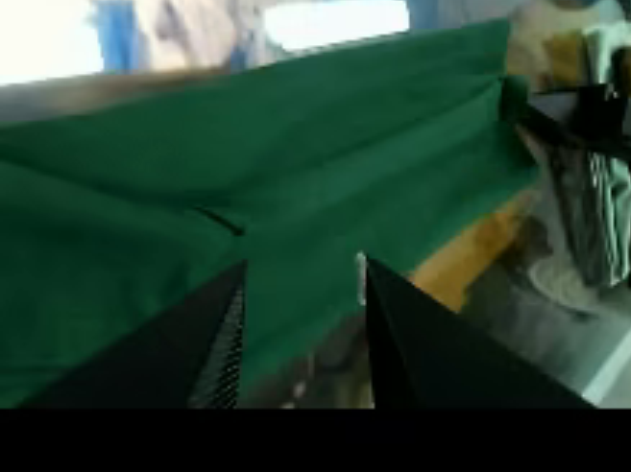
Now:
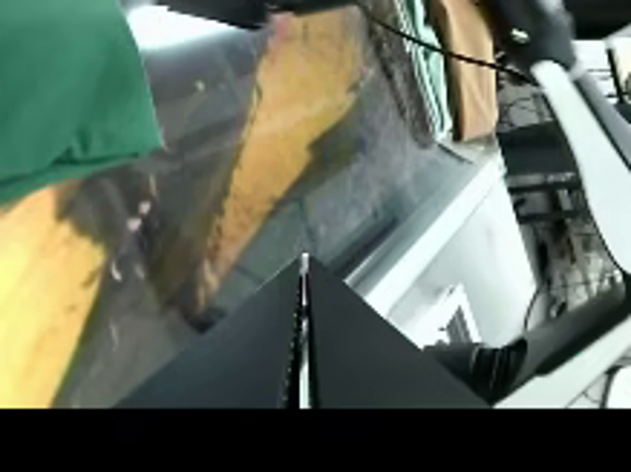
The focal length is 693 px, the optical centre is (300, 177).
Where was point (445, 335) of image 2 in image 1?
out of view
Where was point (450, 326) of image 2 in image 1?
out of view
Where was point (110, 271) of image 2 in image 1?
out of view
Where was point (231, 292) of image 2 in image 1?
out of view
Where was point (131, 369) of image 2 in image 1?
out of view
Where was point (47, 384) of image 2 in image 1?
out of view
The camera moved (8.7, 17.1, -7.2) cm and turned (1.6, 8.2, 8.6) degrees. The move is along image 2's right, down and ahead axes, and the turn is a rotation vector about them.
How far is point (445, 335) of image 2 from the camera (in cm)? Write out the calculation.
Match in image 1: out of view, so can't triangulate
Estimated depth ≈ 90.0 cm
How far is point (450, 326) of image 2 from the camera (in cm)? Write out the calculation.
Match in image 1: out of view, so can't triangulate
Estimated depth ≈ 93.4 cm
